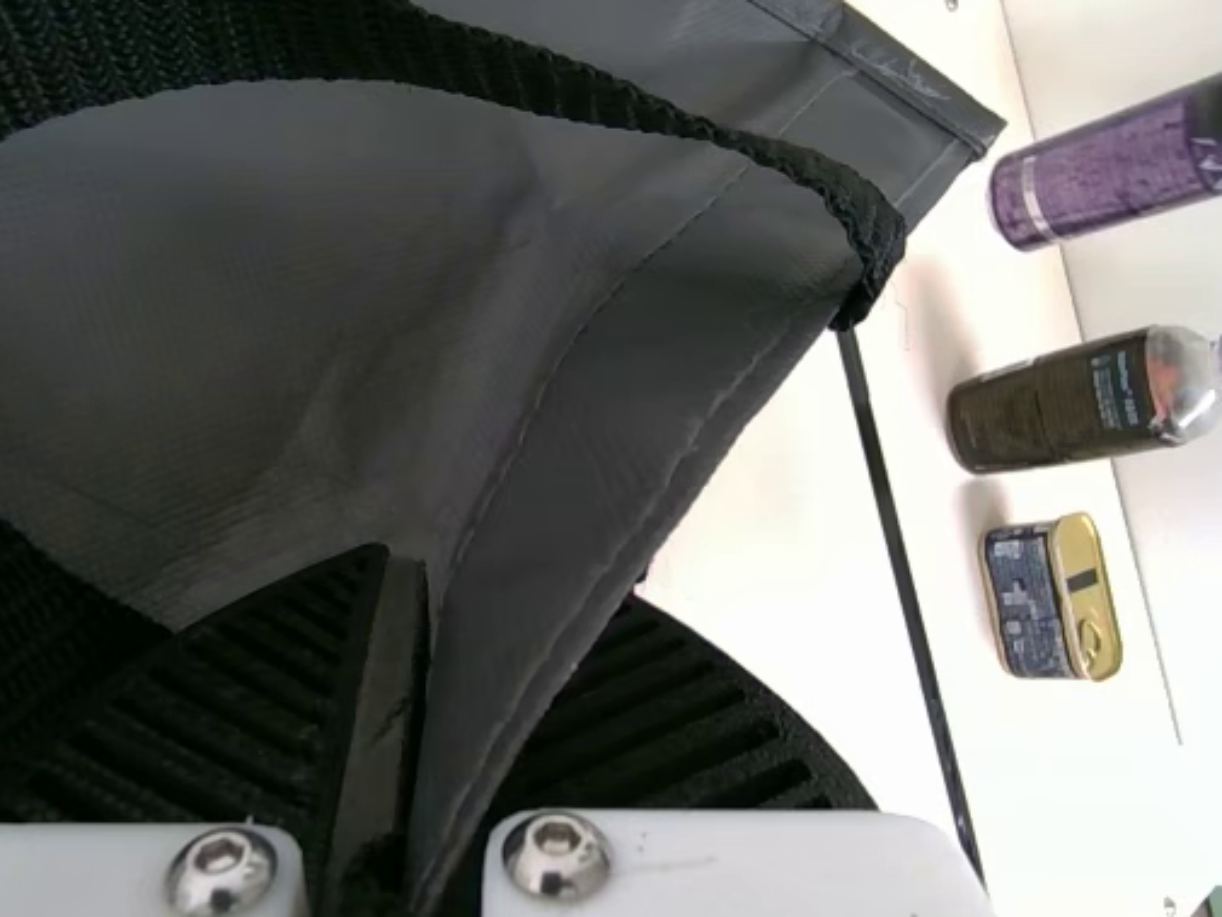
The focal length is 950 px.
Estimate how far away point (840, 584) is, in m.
0.495
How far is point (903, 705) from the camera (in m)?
0.511
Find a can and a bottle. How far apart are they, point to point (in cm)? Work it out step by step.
Can: pixel (1046, 572), depth ~ 55.0 cm
Bottle: pixel (1153, 385), depth ~ 49.0 cm
Difference in the image plane ~ 10.5 cm
Depth difference = 55.0 - 49.0 = 6.0 cm
Distance = sqrt(difference in the image plane**2 + depth difference**2) = sqrt(10.5**2 + 6.0**2) = 12.1 cm
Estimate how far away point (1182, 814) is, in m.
0.685
